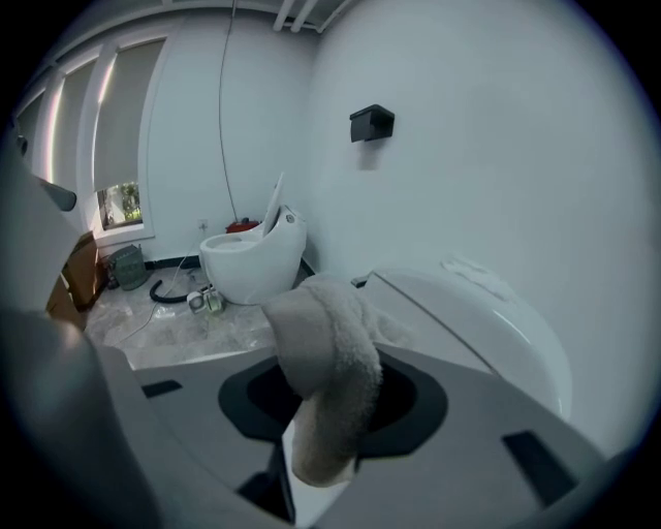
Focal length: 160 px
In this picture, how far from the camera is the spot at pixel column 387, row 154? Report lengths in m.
0.522 m
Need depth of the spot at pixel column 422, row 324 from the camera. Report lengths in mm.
191 mm
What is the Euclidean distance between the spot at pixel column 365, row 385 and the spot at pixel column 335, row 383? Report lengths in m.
0.016 m
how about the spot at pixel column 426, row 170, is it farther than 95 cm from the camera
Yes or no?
No
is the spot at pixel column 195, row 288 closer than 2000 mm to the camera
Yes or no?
Yes
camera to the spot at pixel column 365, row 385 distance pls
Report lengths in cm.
6.7 cm
